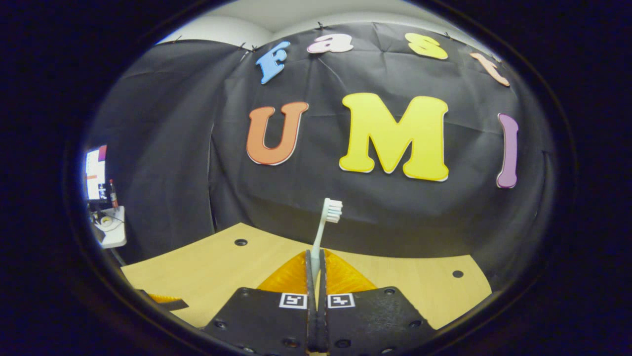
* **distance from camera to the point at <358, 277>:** 8.9 centimeters
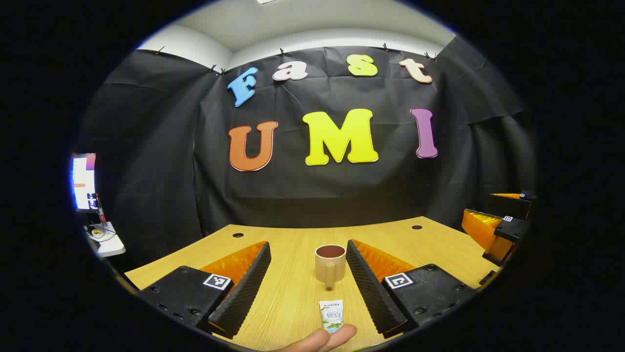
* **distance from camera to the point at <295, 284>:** 29.8 centimeters
